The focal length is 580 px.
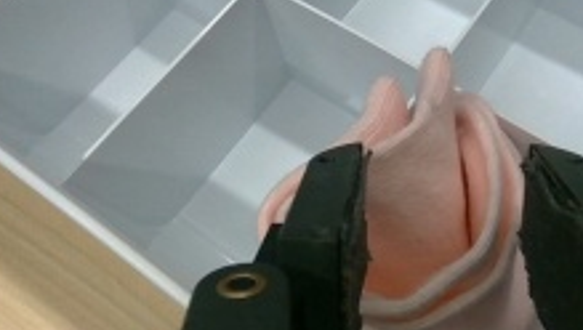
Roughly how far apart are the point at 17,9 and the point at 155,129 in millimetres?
61

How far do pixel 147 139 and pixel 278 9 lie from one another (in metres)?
0.06

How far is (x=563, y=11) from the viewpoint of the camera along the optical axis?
7.97 inches

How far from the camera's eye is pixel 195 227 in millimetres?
206

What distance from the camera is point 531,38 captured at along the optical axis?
8.23 inches

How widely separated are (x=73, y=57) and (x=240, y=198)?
79 mm

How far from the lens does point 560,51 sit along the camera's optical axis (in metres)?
0.20

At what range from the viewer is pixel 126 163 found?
17.6cm

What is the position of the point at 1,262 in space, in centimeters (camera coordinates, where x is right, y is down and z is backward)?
(-9.7, 3.3, -21.8)

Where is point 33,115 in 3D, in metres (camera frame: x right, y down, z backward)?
(-0.089, -0.018, -0.223)

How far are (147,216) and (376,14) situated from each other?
0.11m

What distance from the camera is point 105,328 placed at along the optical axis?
0.20 metres

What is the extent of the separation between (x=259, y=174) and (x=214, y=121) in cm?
2.6

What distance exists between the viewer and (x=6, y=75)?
206 mm

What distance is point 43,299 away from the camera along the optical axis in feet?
0.69

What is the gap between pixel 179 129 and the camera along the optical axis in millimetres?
187

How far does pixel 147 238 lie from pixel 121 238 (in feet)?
0.26

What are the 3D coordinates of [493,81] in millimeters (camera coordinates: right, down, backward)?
(75, -31, -206)
